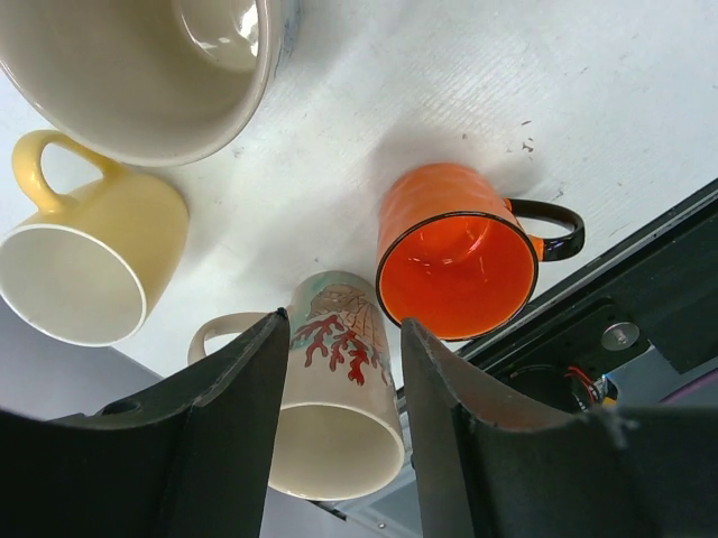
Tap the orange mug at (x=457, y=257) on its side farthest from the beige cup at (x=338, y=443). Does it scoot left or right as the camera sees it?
Left
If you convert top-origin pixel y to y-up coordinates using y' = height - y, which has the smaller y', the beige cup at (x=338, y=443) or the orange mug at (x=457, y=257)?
The beige cup
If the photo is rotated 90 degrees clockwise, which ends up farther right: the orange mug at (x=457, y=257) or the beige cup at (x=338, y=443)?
The orange mug
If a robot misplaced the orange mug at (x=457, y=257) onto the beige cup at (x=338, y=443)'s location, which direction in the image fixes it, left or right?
Right
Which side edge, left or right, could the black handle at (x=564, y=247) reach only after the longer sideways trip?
Left
